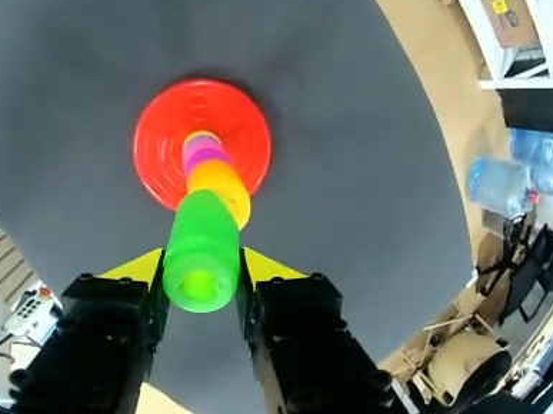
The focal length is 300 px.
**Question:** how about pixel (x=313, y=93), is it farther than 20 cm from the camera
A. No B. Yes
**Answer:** B. Yes

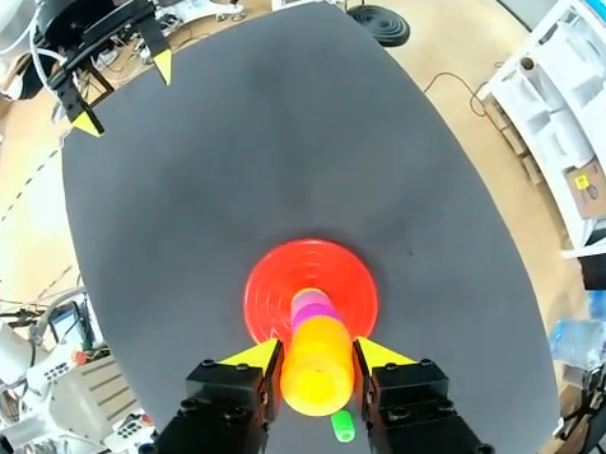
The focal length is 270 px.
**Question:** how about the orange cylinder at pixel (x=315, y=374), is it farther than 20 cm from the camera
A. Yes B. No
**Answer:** B. No

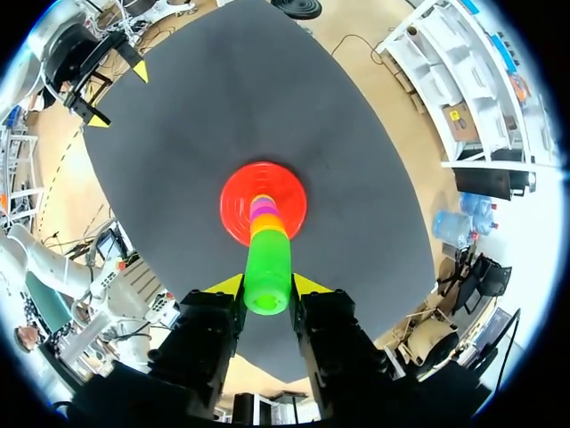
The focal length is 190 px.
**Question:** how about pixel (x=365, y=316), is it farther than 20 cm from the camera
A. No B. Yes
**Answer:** B. Yes

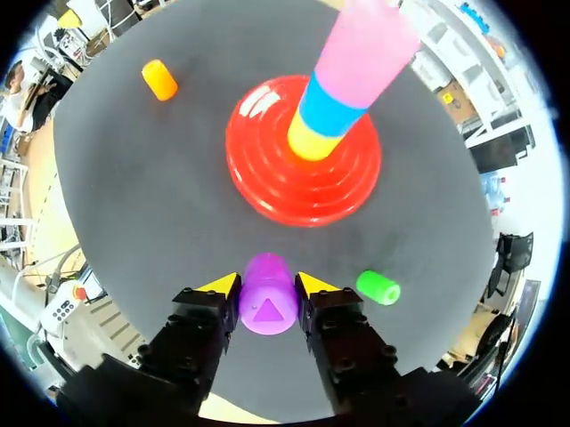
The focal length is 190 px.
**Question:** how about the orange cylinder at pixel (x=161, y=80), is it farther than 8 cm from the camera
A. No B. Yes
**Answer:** B. Yes

